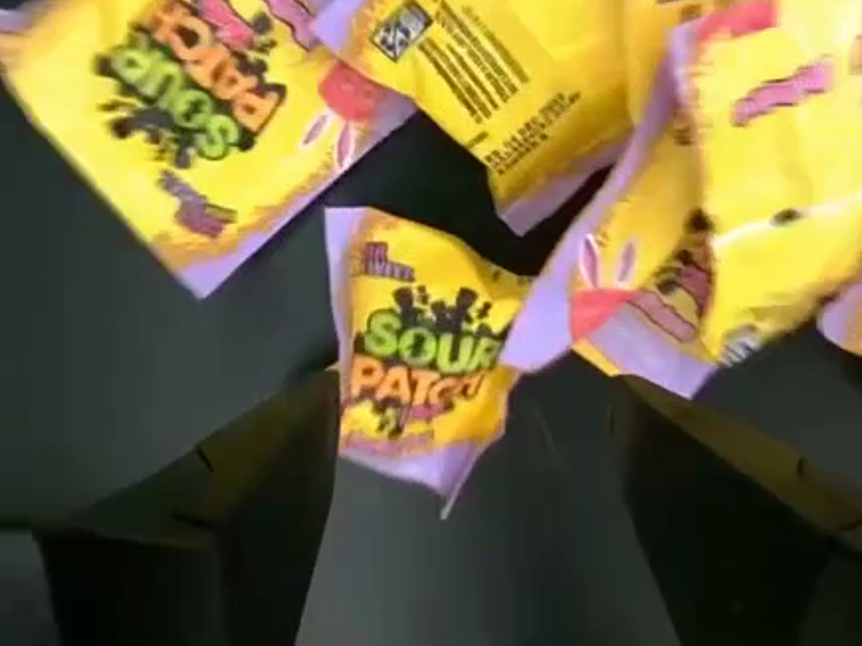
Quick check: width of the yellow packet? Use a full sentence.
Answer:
The physical width of the yellow packet comes out to 1.7 inches.
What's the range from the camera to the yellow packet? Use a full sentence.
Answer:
The yellow packet has a depth from the camera of 6.0 inches.
